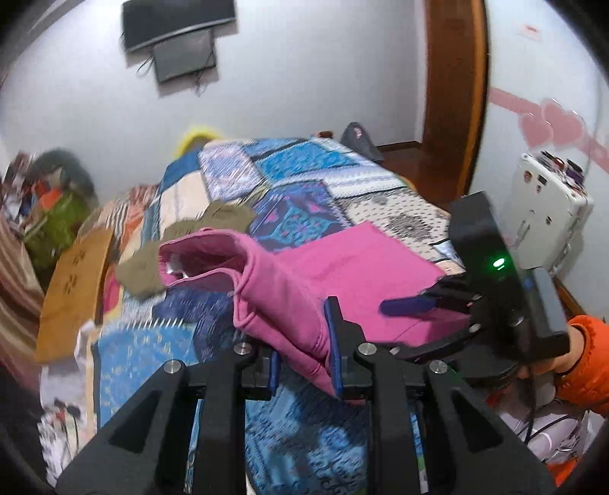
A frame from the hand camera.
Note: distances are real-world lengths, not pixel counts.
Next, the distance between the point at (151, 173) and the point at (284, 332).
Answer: 1.744 metres
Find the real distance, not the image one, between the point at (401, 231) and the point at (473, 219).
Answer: 0.372 metres
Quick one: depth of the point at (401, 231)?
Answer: 0.447 metres
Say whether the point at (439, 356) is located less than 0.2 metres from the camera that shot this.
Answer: yes
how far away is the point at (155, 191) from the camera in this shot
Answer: 0.895 metres
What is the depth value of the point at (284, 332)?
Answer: 0.096 metres
